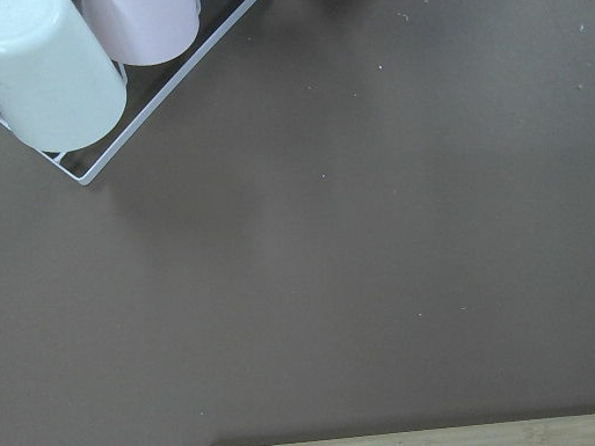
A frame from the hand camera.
In this picture, how far from the camera is the point at (183, 345)? Answer in m. Just the number. 0.400
Please compute the straight-line distance between the point at (283, 12) and the point at (394, 365). Answer in m. Just the number. 0.310
What distance is the point at (283, 12) from the camera at? Answer in m. Just the number. 0.469
